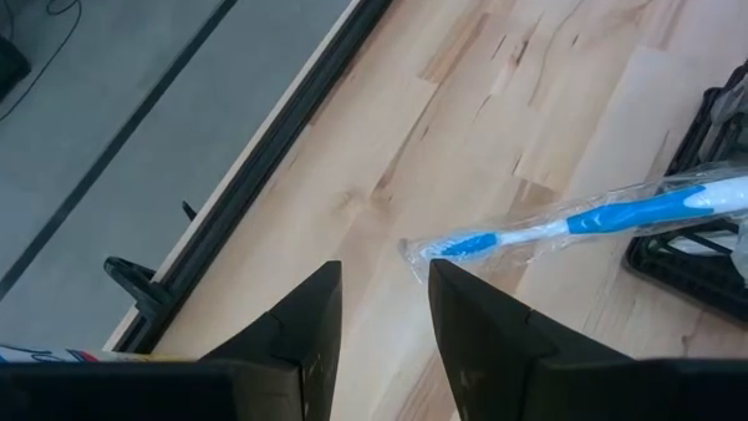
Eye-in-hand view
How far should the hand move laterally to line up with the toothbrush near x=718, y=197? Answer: 14.5 centimetres to the right
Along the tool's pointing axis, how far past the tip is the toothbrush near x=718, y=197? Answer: 6.3 centimetres
